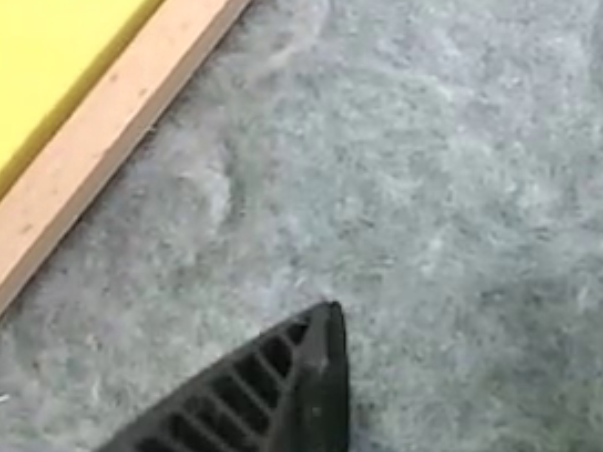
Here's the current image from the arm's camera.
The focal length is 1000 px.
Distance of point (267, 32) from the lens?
Approximately 20.5 centimeters
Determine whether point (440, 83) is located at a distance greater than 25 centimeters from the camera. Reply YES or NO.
NO
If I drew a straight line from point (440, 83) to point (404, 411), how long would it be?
Approximately 6.5 centimeters
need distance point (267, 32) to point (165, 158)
Approximately 3.3 centimeters
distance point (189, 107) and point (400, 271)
Approximately 5.4 centimeters
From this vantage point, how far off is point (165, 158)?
Approximately 20.3 centimeters
